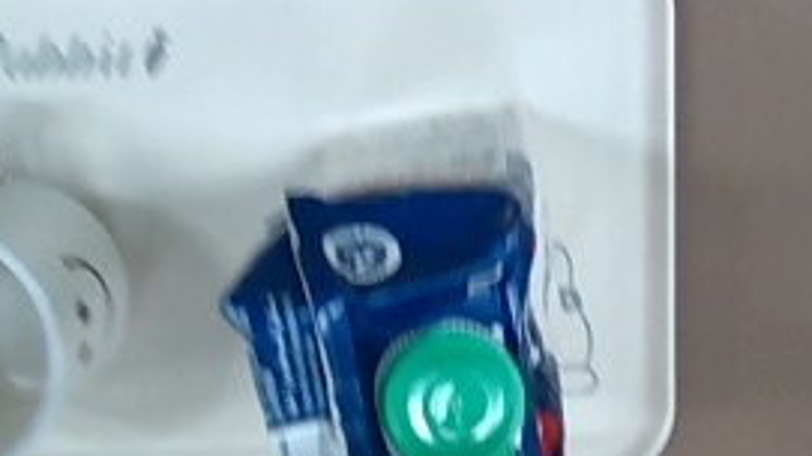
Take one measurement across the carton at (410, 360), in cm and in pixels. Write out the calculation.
Real span ≈ 6.5 cm
Endpoints: (260, 390), (536, 335)
Span in pixels = √((536 − 260)² + (390 − 335)²) = 281 px
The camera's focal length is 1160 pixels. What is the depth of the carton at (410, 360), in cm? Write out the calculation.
Depth = focal length × real span / span in pixels = 1160 × 6.5 / 281 = 26.8 cm
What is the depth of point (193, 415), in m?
0.456
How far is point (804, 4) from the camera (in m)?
0.446
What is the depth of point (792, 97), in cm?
45.2
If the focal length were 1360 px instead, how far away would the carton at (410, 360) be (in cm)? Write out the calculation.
Depth = focal length × real span / span in pixels = 1360 × 6.5 / 281 = 31.5 cm
